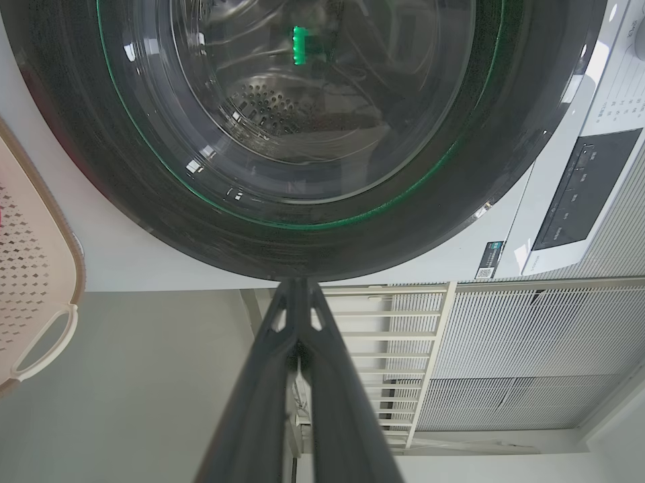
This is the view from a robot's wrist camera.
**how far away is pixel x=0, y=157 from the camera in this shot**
327 mm

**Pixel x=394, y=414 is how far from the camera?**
2214 mm

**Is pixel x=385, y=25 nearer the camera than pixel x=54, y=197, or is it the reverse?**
Pixel x=385, y=25

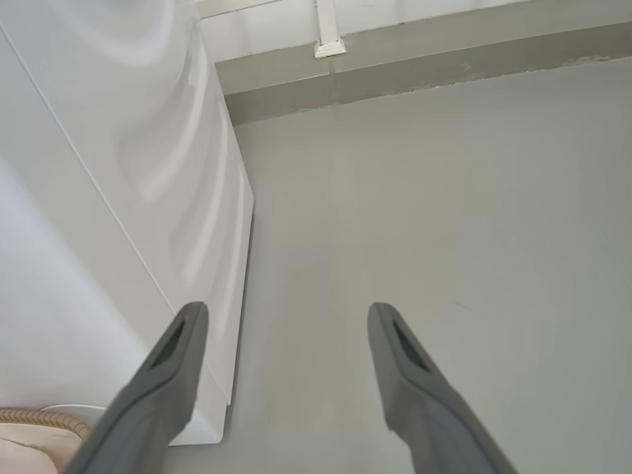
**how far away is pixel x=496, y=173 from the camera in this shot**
718 mm

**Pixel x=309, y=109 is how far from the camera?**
1005 mm

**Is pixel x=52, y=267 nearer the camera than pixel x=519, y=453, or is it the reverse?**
Pixel x=52, y=267

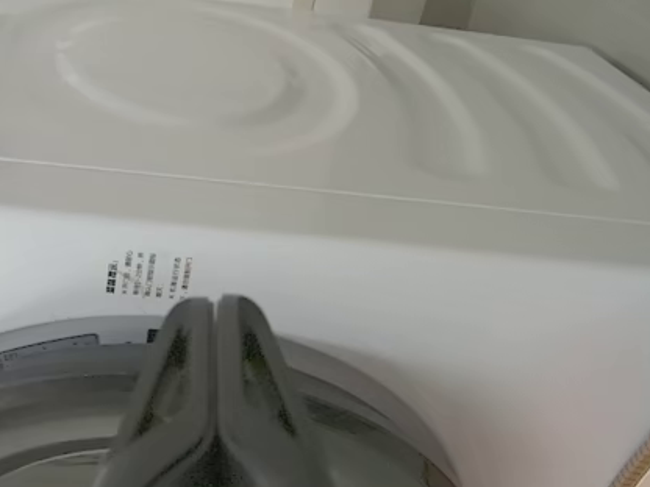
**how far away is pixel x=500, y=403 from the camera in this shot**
512 mm

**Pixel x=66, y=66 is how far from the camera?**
565 mm

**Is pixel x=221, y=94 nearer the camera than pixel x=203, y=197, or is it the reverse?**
Pixel x=203, y=197

